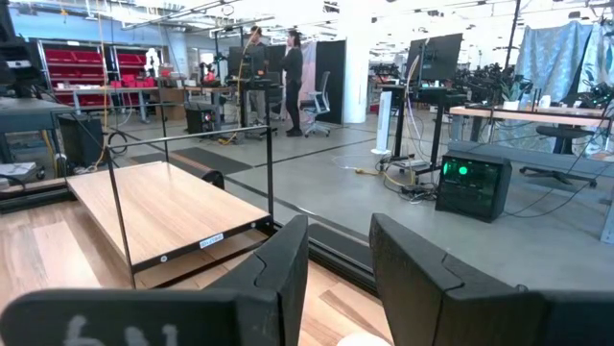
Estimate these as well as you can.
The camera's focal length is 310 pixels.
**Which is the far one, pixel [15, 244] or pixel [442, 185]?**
It's pixel [442, 185].

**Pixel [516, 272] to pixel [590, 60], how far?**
Estimated: 2.87 m.

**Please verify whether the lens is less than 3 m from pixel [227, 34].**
No.

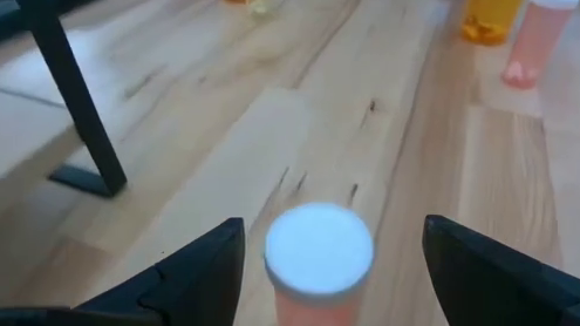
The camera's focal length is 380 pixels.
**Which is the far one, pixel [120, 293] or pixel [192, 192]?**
It's pixel [192, 192].

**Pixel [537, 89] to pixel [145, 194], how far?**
Estimated: 0.26 m.

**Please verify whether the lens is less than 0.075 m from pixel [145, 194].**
No.

